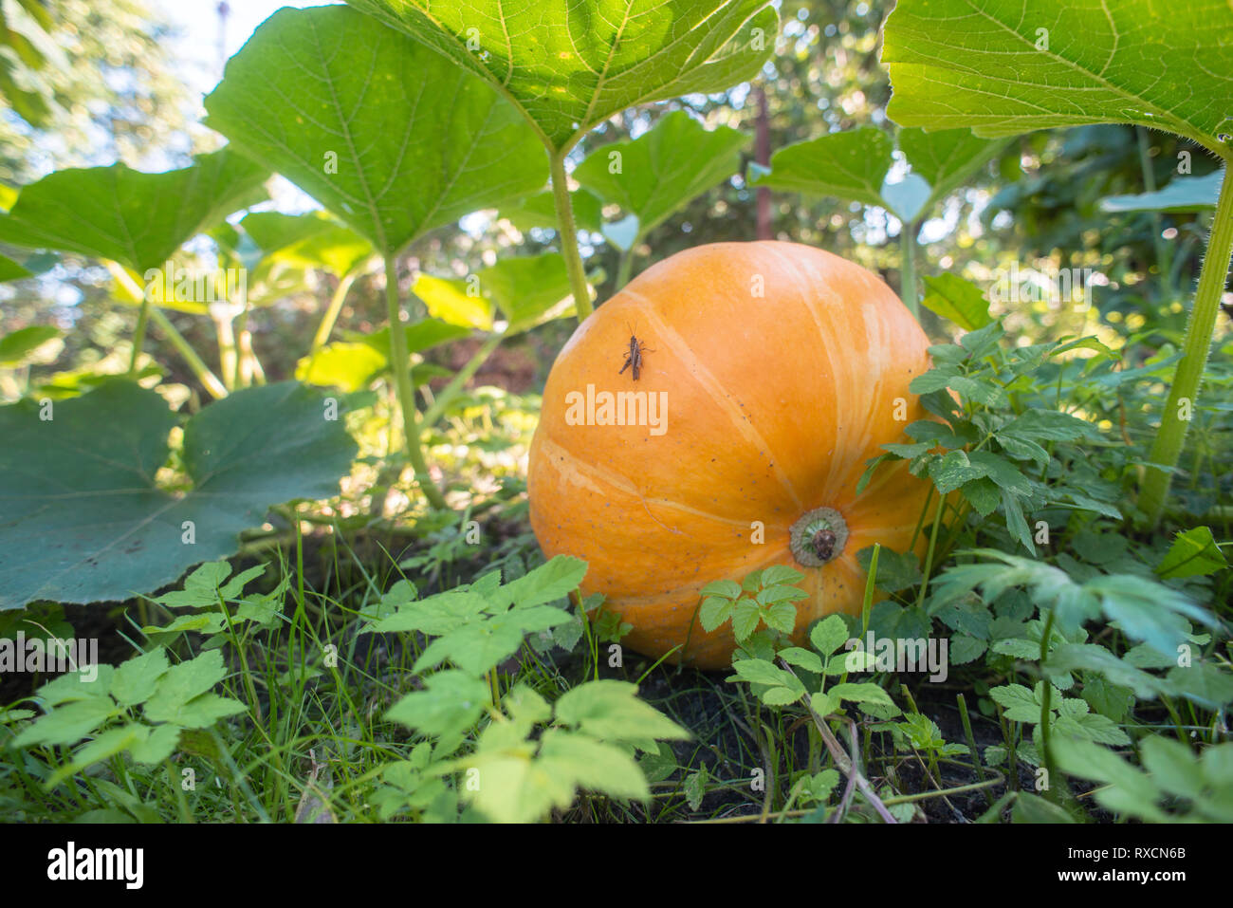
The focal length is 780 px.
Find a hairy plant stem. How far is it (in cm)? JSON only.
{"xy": [407, 389], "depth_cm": 72.2}
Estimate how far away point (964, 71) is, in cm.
48.8
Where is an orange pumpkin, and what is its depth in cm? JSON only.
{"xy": [727, 438], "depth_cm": 47.5}
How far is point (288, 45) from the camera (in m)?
0.585
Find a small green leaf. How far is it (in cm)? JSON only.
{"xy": [661, 168], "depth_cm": 74.3}
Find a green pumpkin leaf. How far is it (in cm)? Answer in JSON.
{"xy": [374, 124], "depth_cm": 62.6}
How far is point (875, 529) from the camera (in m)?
0.515
